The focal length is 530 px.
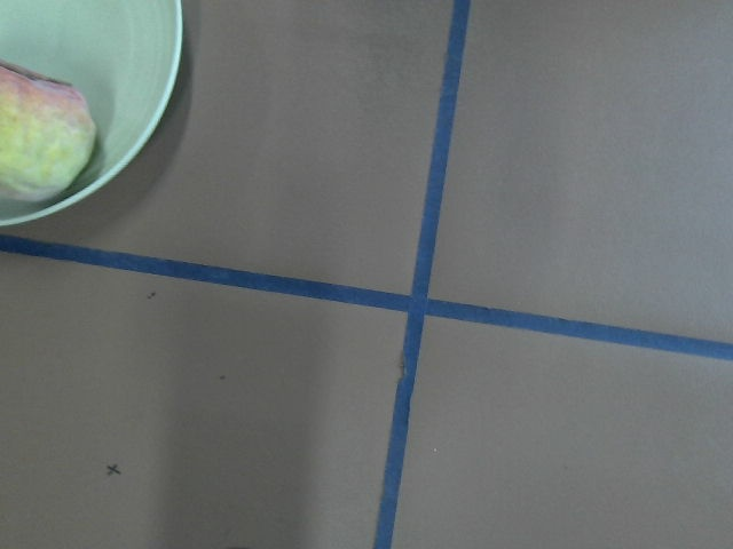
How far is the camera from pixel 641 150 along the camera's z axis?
0.324 meters

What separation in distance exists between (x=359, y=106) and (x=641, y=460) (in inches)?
10.82

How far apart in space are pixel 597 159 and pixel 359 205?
14.8 centimetres

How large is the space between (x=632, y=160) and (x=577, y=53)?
7.4cm

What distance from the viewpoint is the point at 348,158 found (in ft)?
1.063

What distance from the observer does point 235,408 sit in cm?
32.0

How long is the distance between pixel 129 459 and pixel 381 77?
10.95 inches

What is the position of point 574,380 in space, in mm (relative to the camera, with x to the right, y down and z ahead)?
(125, 65, 320)

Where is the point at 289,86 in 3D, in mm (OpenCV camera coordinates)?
(-48, -115, 325)

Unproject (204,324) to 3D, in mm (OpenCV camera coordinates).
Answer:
(-99, 31, 321)

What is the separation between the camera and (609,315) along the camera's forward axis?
0.321m

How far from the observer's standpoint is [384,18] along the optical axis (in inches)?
12.83

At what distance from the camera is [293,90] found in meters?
0.325

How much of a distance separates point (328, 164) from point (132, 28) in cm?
14.1

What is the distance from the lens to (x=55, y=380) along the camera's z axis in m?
0.320

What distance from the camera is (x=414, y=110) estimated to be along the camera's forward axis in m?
0.324

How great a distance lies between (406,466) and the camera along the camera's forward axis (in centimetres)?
31.9

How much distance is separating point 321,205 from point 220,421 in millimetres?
145
